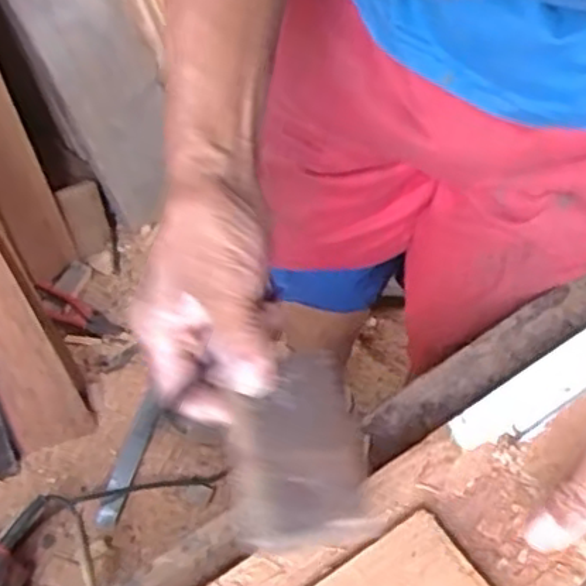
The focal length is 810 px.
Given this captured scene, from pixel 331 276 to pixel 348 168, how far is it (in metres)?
0.158

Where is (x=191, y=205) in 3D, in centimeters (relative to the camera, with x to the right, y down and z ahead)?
(-5.1, -4.3, 40.9)

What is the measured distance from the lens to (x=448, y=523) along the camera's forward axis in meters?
0.414

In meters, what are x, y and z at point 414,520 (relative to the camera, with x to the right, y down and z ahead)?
(0.061, 0.114, 0.401)

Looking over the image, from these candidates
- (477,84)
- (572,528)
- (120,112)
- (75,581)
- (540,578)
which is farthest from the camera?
(120,112)

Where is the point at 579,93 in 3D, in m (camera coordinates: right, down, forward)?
(0.166, -0.114, 0.483)

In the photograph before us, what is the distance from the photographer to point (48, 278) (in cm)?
125.1

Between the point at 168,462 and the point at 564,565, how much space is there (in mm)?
744

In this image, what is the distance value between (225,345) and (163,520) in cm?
70.1

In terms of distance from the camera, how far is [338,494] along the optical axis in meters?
0.371

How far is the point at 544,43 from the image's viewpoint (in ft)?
1.527

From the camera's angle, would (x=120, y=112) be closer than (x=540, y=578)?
No

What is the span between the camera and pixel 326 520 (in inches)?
14.20

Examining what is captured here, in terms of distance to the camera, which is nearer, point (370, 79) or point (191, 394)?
point (191, 394)

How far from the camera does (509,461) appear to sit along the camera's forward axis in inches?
16.72

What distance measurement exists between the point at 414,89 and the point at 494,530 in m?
0.308

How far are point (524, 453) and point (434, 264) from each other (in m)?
0.284

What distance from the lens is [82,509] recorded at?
1.005m

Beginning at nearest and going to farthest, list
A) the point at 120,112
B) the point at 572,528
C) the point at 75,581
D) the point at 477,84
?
the point at 572,528, the point at 477,84, the point at 75,581, the point at 120,112

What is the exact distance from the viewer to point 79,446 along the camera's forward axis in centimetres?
105.4

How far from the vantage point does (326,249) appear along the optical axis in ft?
2.442

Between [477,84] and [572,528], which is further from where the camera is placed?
[477,84]

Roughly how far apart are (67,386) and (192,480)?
0.686 ft
